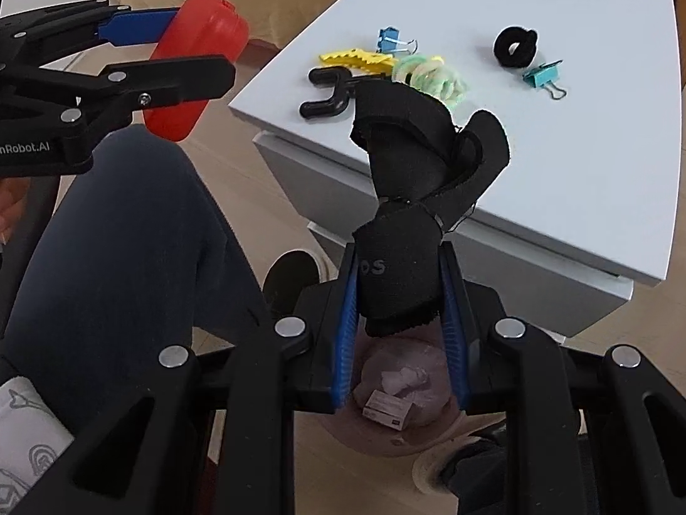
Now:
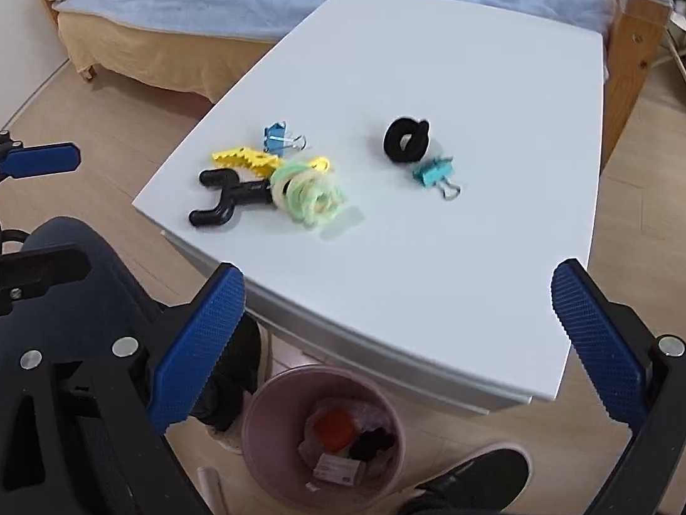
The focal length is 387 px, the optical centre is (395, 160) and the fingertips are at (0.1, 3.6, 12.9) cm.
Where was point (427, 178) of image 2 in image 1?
[537, 78]
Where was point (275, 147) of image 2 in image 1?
[388, 48]
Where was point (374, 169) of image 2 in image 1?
[484, 72]
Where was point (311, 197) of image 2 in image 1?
[437, 82]
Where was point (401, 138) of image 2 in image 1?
[510, 46]
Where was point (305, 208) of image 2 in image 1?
[431, 92]
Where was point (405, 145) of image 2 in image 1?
[513, 51]
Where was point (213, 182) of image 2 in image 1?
[324, 79]
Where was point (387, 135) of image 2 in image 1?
[497, 42]
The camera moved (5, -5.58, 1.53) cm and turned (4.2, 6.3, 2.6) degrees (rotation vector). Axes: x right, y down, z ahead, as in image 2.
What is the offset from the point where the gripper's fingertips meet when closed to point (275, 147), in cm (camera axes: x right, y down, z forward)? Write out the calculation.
Match in image 1: (388, 48)
Lens distortion: small
With the camera's turn undone = (388, 48) rotated by (-4.2, -6.3, -2.6) degrees = (341, 79)
Disparity in y = 79 - 147 = -68 px
Pixels from centre = 79 - 160 = -81 px
Depth = (focal length × move down - pixels from centre × move ahead) / disparity = (387 × (-5.58) - (-81) × 1.53) / (-68) = (-2159.46 - (-123.93)) / (-68) = -2035.53 / (-68) = 29.9 cm
Right of the camera ≈ -9.6 cm
Down from the camera ≈ -1.0 cm
Offset = (right, down, depth) - fingertips = (-9.6, -1.0, 29.9) - (0.1, 3.6, 12.9) = (-9.7, -4.6, 17.0) cm
Between the fingers? no
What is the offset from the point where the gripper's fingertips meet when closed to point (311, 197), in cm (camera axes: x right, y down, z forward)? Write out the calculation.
Match in image 1: (437, 82)
Lens distortion: small
With the camera's turn undone = (437, 82) rotated by (-4.2, -6.3, -2.6) degrees = (391, 111)
Disparity in y = 111 - 197 = -86 px
Pixels from centre = 111 - 160 = -49 px
Depth = (focal length × move down - pixels from centre × move ahead) / disparity = (387 × (-5.58) - (-49) × 1.53) / (-86) = (-2159.46 - (-74.97)) / (-86) = -2084.49 / (-86) = 24.2 cm
Right of the camera ≈ -5.4 cm
Down from the camera ≈ 2.4 cm
Offset = (right, down, depth) - fingertips = (-5.4, 2.4, 24.2) - (0.1, 3.6, 12.9) = (-5.5, -1.2, 11.3) cm
Between the fingers? no
